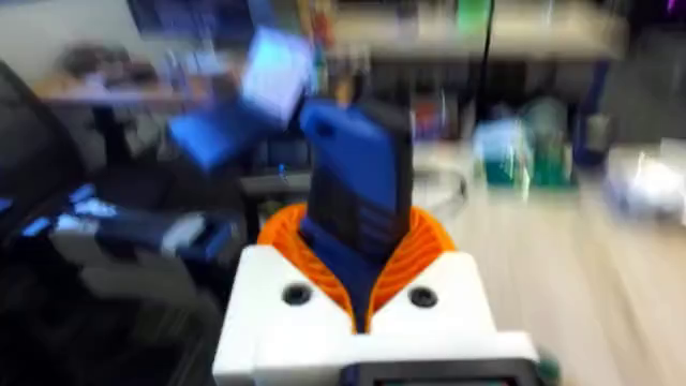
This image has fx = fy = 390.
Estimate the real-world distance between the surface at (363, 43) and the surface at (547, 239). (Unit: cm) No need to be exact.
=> ~189 centimeters
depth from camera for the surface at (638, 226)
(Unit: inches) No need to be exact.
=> ~25 inches
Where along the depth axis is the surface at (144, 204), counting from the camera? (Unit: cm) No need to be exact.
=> ~159 centimeters
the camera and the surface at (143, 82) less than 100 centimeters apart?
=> no
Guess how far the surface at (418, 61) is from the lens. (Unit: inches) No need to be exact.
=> ~140 inches
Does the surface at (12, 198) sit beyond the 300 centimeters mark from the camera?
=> no
